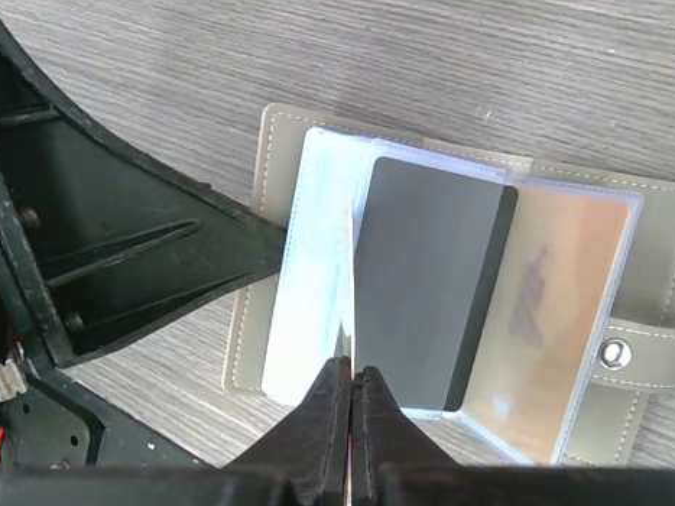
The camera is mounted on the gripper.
Taking its longest dimension, the tan-orange credit card measures about 91 mm.
The Euclidean distance from the card holder at pixel [646, 347] to the tan-orange credit card at pixel [570, 237] measures 40 mm.
The distance from the camera to the card holder is 169 mm.
From where the picture was taken, the tan-orange credit card is about 174 mm away.
